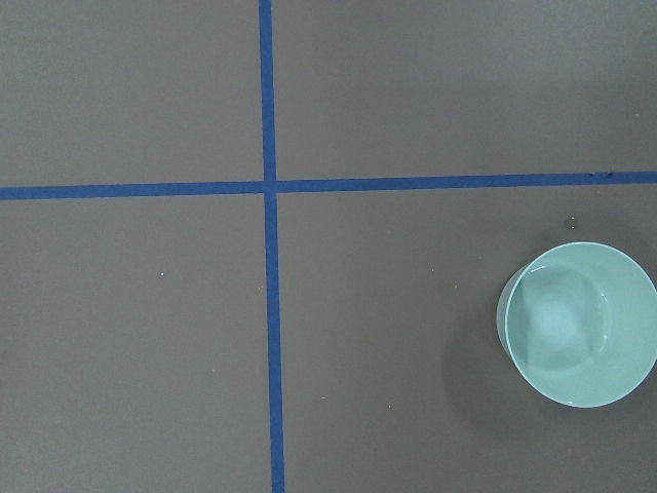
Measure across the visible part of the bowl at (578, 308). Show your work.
Real span ~ 12.2 cm
Edge pixels: (576, 242), (576, 406)
Span in pixels = 406 - 242 = 164 px
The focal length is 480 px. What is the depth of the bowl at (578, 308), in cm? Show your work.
Distance from the camera = focal length * real span / span in pixels = 480 * 12.2 / 164 = 35.7 cm
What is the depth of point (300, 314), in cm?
38.0
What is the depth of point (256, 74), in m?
0.380
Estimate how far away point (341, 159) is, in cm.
38.5
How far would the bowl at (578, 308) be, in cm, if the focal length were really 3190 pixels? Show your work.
Distance from the camera = focal length * real span / span in pixels = 3190 * 12.2 / 164 = 237.3 cm
